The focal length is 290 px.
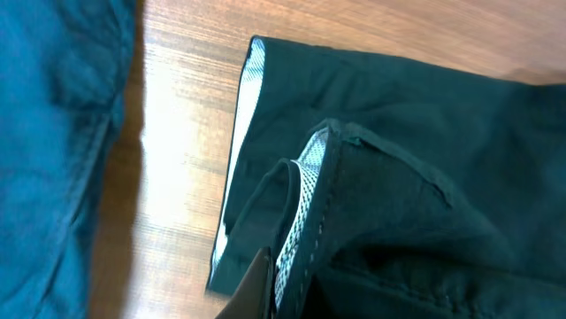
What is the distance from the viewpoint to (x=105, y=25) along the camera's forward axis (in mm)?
203

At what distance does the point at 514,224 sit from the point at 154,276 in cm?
31.6

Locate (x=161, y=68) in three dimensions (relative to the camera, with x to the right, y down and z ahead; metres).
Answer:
(-0.101, -0.075, 0.235)

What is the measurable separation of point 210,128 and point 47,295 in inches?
5.85

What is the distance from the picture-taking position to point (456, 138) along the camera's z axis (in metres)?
0.262

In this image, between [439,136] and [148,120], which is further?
[439,136]

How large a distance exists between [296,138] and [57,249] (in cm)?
17.4

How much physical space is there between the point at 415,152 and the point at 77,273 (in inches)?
10.44

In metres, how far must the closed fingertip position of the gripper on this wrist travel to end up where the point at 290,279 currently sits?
0.025

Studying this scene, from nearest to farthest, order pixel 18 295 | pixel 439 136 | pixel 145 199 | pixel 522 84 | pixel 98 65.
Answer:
pixel 18 295 → pixel 98 65 → pixel 145 199 → pixel 439 136 → pixel 522 84

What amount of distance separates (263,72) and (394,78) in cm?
12.0

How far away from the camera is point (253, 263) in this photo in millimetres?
81

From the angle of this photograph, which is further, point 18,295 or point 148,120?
point 148,120

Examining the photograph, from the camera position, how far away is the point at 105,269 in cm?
21.1

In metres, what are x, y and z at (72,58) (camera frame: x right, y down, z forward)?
(-0.133, -0.064, 0.178)

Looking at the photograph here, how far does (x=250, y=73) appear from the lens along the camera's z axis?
9.41 inches

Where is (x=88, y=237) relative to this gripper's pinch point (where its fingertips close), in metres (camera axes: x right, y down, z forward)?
(-0.122, 0.015, 0.084)

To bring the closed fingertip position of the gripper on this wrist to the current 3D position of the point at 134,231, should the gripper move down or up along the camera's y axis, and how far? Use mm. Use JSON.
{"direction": "down", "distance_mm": 21}

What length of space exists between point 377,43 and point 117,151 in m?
0.245

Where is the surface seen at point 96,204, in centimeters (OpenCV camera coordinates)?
(-12.4, 2.9, 18.9)

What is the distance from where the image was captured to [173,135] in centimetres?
23.0

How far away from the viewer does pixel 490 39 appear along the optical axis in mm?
289

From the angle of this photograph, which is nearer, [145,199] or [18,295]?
[18,295]

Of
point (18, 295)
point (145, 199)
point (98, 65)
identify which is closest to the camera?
point (18, 295)

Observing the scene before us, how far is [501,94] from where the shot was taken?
277 millimetres

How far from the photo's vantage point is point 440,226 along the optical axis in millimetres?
241

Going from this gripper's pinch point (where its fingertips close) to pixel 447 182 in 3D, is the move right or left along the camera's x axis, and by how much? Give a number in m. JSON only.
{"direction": "right", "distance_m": 0.143}
